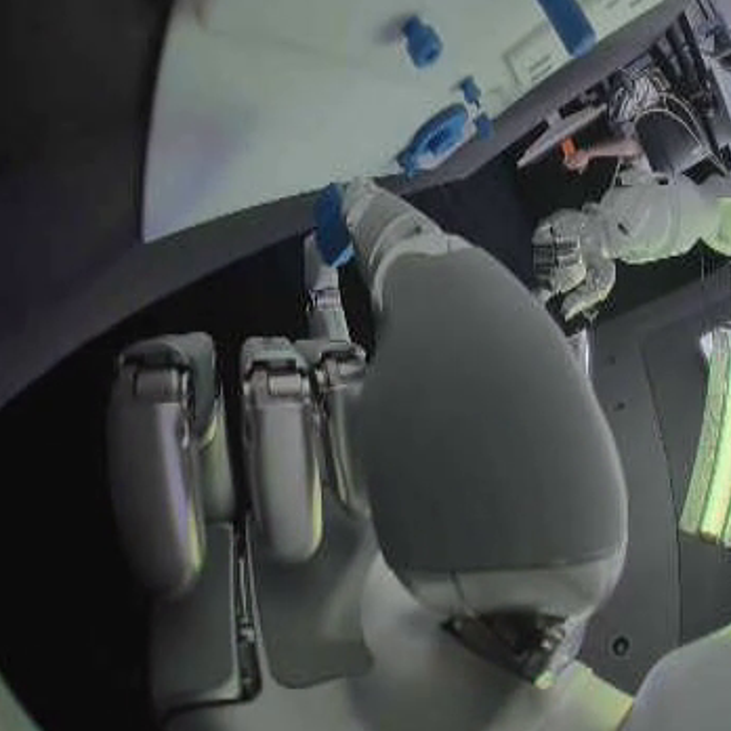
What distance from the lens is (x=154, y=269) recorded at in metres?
0.169

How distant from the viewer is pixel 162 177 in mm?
97

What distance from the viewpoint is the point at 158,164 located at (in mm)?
88

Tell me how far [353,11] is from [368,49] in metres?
0.025

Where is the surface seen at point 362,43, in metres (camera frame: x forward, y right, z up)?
(0.077, -0.003, 0.096)

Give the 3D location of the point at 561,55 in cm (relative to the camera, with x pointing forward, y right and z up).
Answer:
(16.8, 19.7, 24.4)

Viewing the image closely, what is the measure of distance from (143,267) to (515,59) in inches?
11.95

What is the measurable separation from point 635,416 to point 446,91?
2088 millimetres

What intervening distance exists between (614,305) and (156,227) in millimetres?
2965

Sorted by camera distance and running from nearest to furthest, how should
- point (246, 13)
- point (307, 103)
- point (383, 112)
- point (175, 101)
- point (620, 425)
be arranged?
1. point (246, 13)
2. point (175, 101)
3. point (307, 103)
4. point (383, 112)
5. point (620, 425)

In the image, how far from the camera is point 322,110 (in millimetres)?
122

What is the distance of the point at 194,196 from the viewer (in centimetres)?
12.4

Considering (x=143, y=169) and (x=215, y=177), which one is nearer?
(x=143, y=169)

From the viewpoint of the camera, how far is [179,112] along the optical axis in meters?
0.073

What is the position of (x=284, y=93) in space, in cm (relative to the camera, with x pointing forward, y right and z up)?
(9.6, -3.7, 9.2)

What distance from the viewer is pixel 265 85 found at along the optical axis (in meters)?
0.086

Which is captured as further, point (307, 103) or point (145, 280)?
point (145, 280)

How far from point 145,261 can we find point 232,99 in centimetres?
11.9

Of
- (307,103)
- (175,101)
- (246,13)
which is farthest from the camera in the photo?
(307,103)

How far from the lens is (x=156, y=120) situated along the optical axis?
2.75 inches

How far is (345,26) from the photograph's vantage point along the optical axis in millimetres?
65

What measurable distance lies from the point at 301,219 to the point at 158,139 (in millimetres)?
208

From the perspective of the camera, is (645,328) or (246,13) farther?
(645,328)
